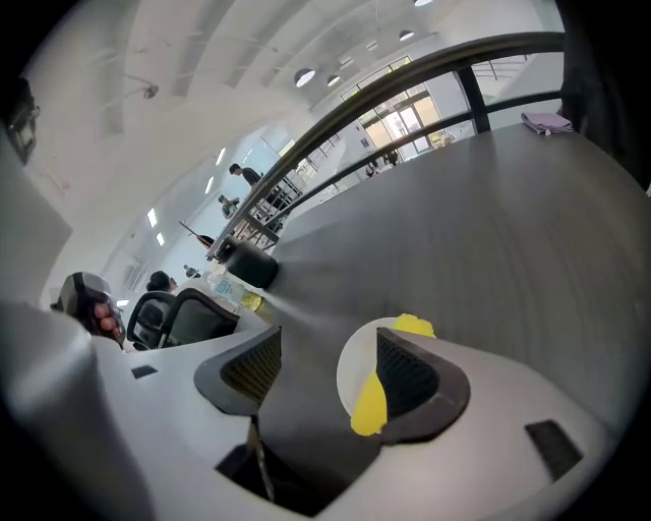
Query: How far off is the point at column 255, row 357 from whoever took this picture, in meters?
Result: 0.064 meters
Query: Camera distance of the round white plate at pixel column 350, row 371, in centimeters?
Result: 19.6 centimeters
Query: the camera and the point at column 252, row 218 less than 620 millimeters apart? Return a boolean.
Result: False
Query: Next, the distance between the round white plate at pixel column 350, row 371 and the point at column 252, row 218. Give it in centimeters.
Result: 113.4 centimeters
